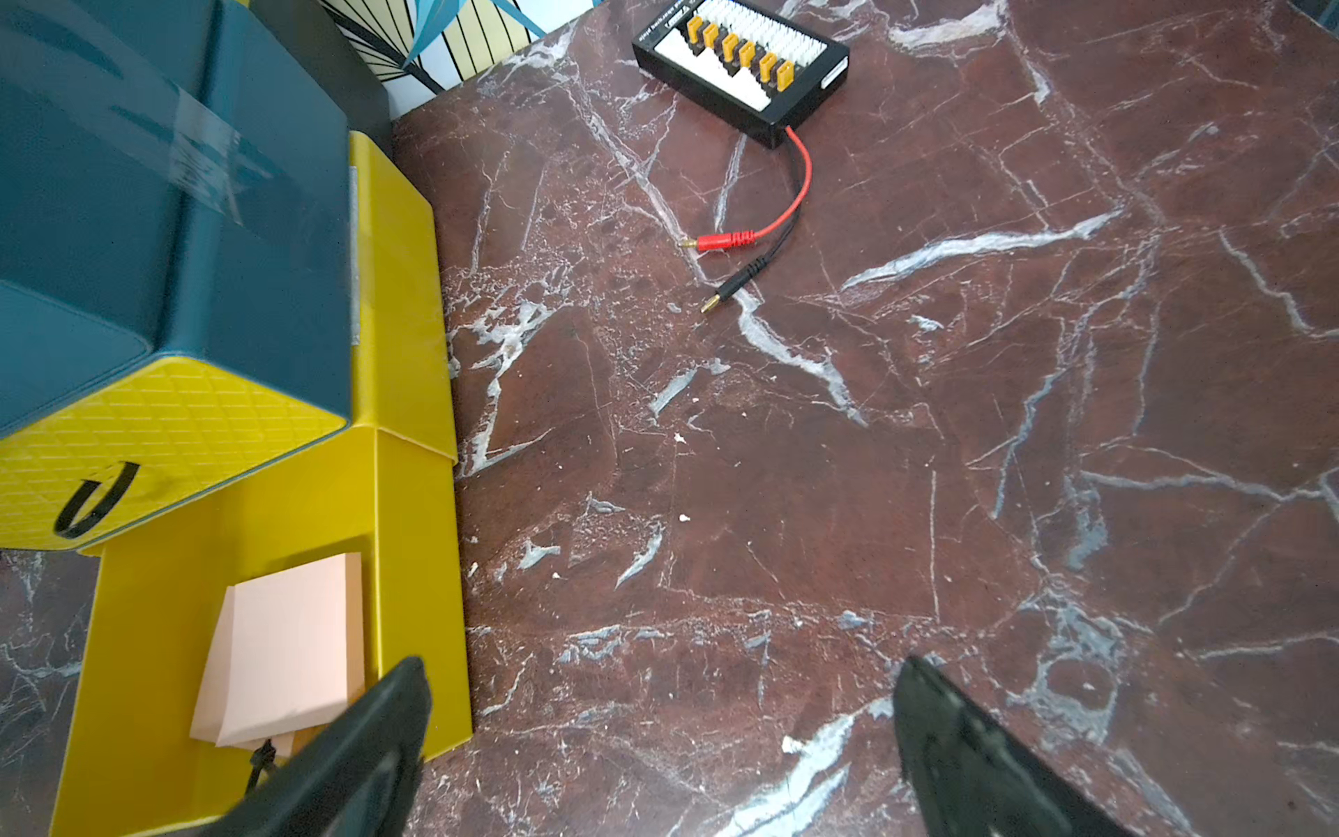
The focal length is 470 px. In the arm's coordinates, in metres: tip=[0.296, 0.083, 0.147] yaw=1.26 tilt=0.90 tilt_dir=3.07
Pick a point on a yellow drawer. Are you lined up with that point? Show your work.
Yellow drawer: pixel (183, 420)
Going straight down, the gripper lands at: (743, 652)
Offset right in the picture ≈ -0.198 m
Offset up in the picture ≈ 0.076 m
Picture right, in the arm's axes = (cos(yaw), sin(yaw)) = (cos(1.26), sin(1.26)) = (0.306, 0.952)
Picture up, in the arm's axes = (-sin(yaw), cos(yaw)) = (-0.952, 0.306)
Move = offset right · picture right + offset up · picture up = -0.198 · (0.306, 0.952) + 0.076 · (-0.952, 0.306) = (-0.133, -0.165) m
Goal = tip + move = (0.296, 0.083) + (-0.133, -0.165) = (0.163, -0.082) m
Distance to move = √((-0.133)² + (-0.165)²) = 0.212 m
Lined up (within 0.02 m)? 0.212 ≥ 0.02, so no
